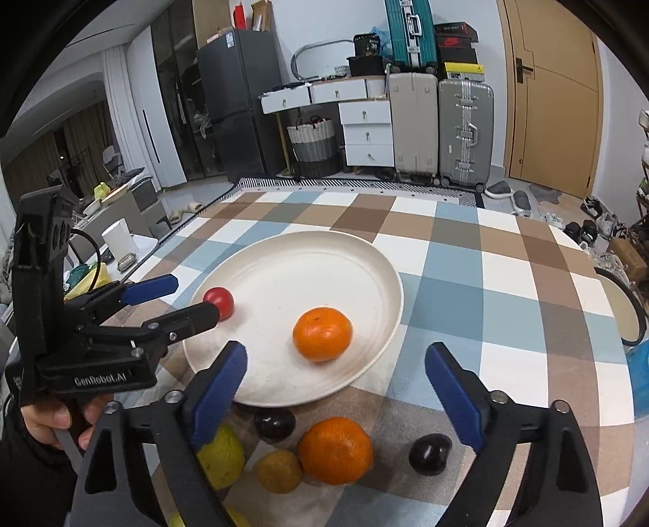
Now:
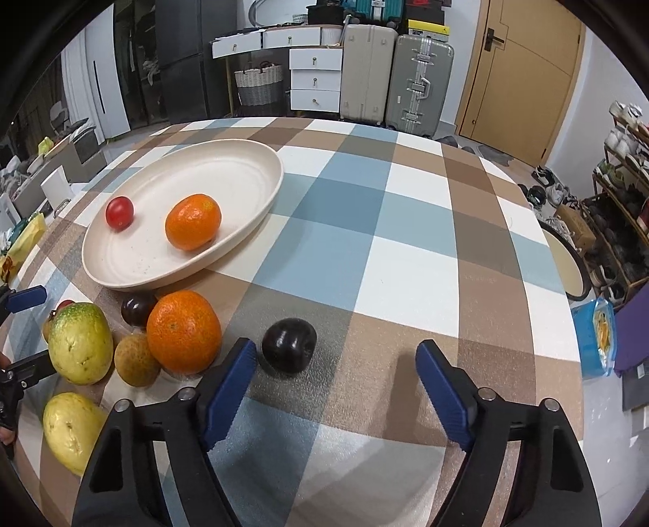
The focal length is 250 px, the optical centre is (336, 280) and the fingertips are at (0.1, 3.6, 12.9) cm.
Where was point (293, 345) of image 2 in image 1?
[438, 456]
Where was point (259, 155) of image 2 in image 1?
[367, 255]
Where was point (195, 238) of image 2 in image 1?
[329, 353]
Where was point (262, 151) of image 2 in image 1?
[369, 250]
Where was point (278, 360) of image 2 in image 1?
[424, 469]
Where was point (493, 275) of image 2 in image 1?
[573, 363]
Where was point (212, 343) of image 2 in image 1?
[370, 463]
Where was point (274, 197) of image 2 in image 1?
[402, 315]
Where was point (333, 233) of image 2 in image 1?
[449, 342]
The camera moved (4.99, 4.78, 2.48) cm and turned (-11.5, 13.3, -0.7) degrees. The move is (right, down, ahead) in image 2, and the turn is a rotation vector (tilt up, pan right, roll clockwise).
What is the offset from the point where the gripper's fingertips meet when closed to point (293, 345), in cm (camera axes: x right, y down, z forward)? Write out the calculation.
In image 1: (438, 456)
Lens distortion: too large to triangulate
Depth ≈ 11.2 cm
Right of the camera = (x - centre x) × depth / focal length = (293 - 336) × 11.2 / 250 = -1.9 cm
Down from the camera = (y - centre y) × depth / focal length = (345 - 280) × 11.2 / 250 = 2.9 cm
Offset = (right, down, depth) - fingertips = (-1.9, 2.9, 11.2) - (0.1, 3.6, 12.9) = (-2.0, -0.7, -1.7) cm
If I closed now, would that point be between the fingertips? maybe
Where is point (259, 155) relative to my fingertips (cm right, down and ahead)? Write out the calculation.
In image 1: (367, 255)
Lens distortion: too large to triangulate
Depth ≈ 22.0 cm
Right of the camera ≈ -7.7 cm
Down from the camera ≈ -12.6 cm
Offset = (right, down, depth) - fingertips = (-7.7, -12.6, 22.0) - (0.1, 3.6, 12.9) = (-7.8, -16.2, 9.1) cm
If I closed now, would that point be between the fingertips? no
